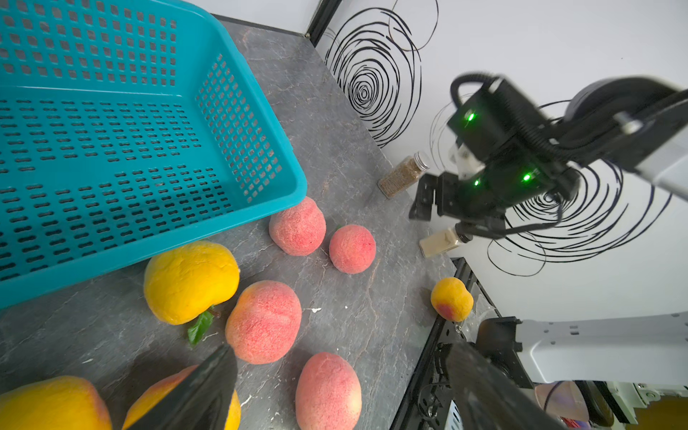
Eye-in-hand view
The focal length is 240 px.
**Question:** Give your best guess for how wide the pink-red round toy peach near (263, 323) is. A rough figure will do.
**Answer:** 67 mm

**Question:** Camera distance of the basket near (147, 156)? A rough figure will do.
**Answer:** 287 mm

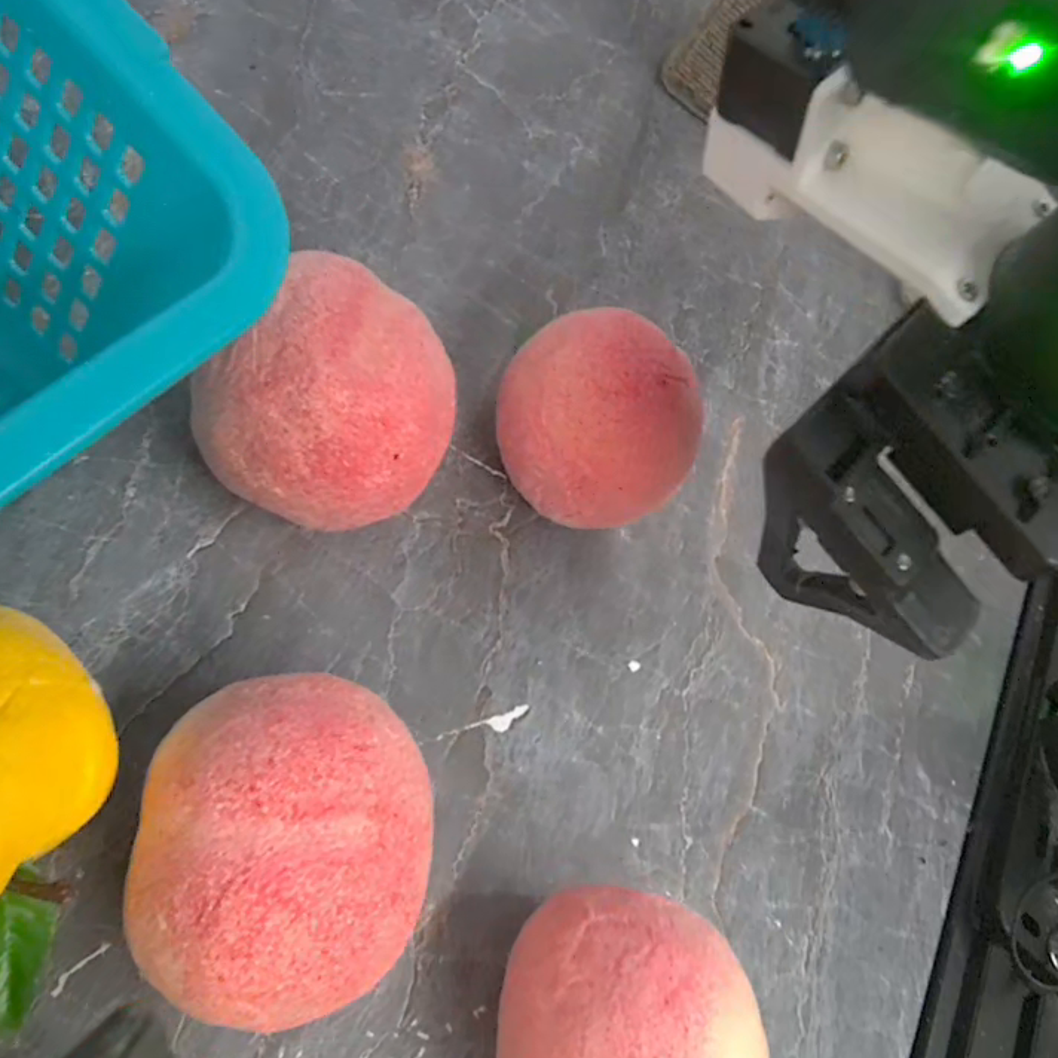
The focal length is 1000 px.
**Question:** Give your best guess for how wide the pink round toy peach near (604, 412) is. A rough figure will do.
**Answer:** 70 mm

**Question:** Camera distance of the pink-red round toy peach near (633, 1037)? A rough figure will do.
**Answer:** 248 mm

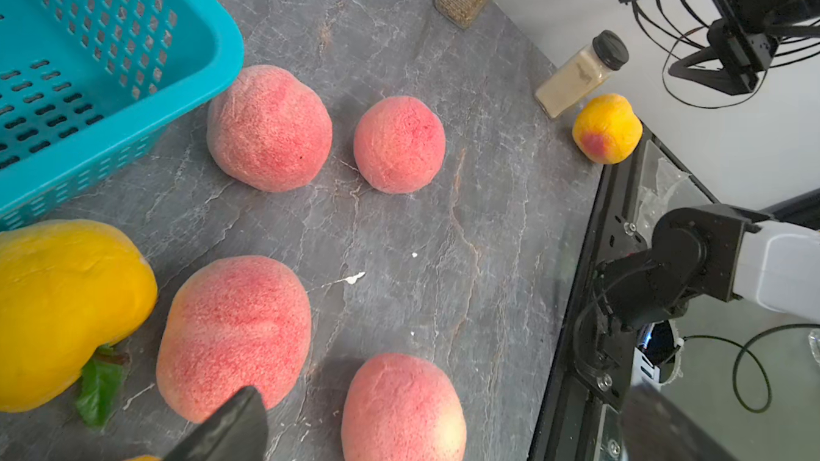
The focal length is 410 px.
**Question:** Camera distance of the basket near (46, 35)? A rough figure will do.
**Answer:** 261 mm

